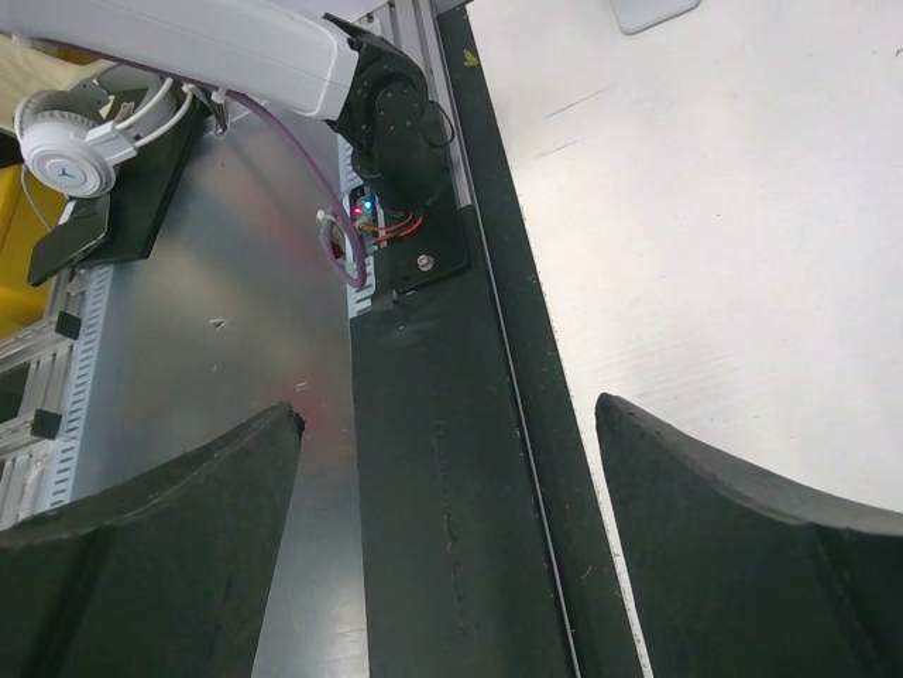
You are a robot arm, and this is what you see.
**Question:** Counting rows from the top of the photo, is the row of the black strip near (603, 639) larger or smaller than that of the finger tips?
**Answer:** The row number is larger for the black strip near (603, 639).

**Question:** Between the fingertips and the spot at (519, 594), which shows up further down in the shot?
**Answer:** In the shot, the spot at (519, 594) appears further down.

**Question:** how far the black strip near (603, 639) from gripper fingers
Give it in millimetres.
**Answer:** Distance is 227 mm.

